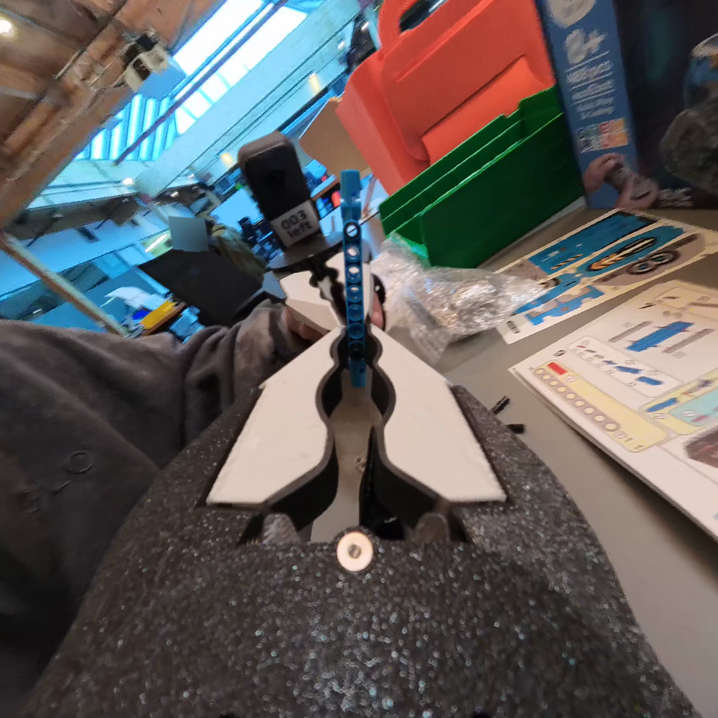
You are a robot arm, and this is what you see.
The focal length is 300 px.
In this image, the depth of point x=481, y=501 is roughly 6 cm.
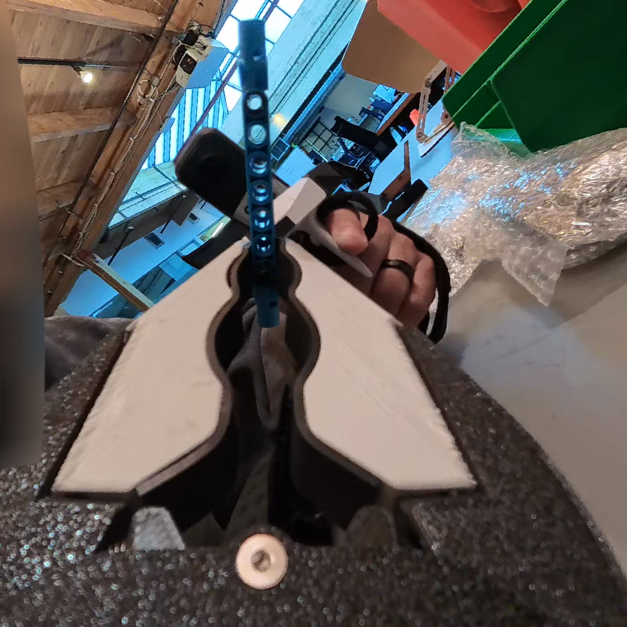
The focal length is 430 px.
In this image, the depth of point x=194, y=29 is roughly 415 cm.
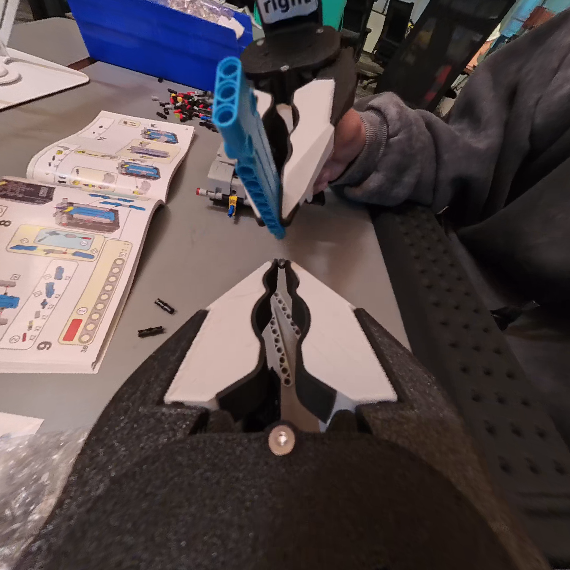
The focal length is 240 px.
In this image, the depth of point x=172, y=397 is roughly 6 cm.
